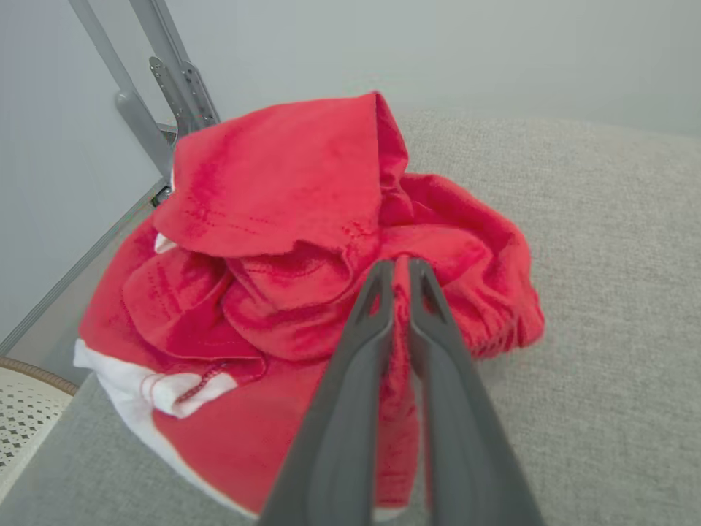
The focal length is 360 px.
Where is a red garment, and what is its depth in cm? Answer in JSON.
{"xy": [272, 182], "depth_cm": 14.9}
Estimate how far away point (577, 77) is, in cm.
49.3
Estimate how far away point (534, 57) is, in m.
0.49
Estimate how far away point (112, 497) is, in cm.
13.0
